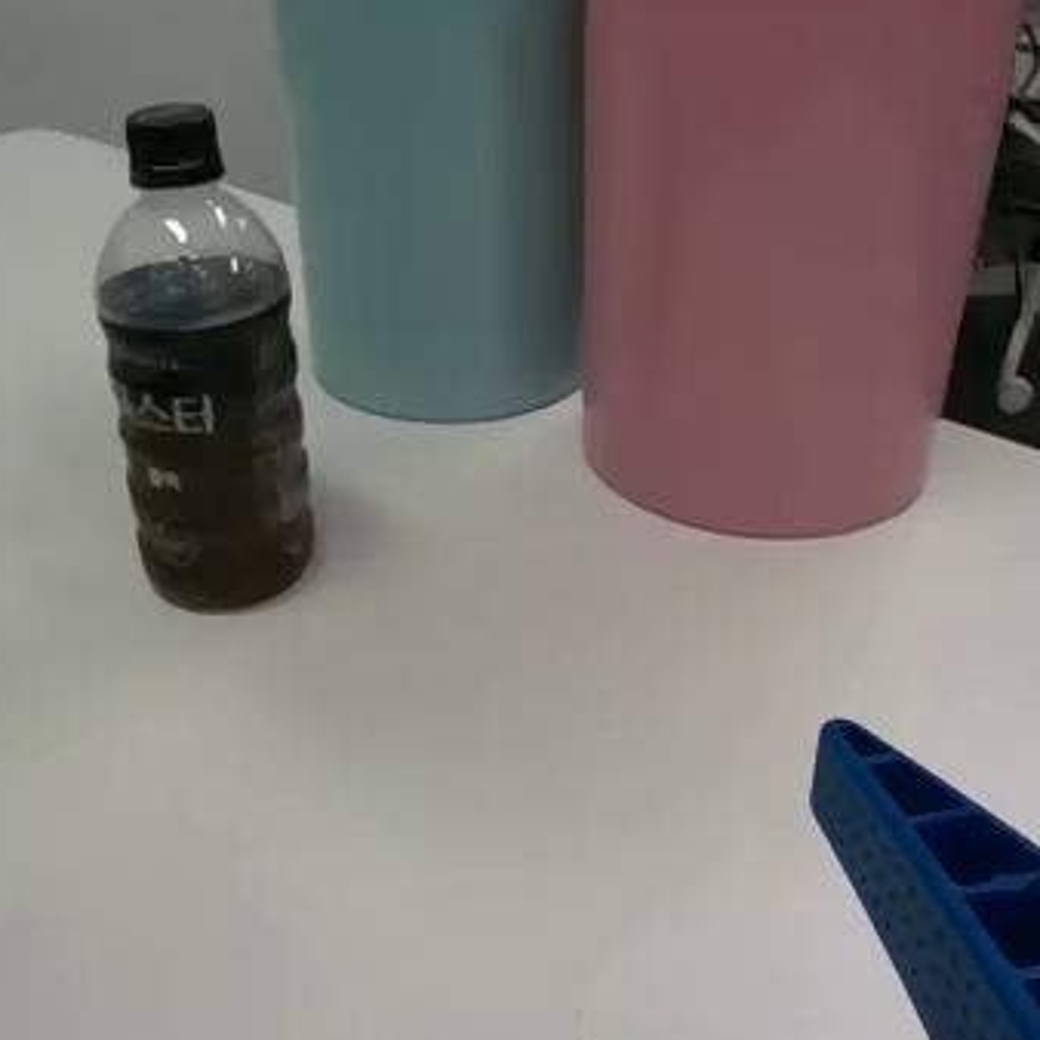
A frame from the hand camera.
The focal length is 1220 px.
how wide would u say the bottle is
Tell me briefly.
Probably around 64 millimetres.
which is deeper the light blue bin @ column 435, row 93 or the pink bin @ column 789, row 167
Answer in a sentence.
The farther one is the light blue bin.
What's the physical length of the bottle? Tell me briefly.
Maybe 184 millimetres.
Please report the distance between the lens and the bottle. Answer in a sentence.
It's roughly 408 millimetres from the lens.
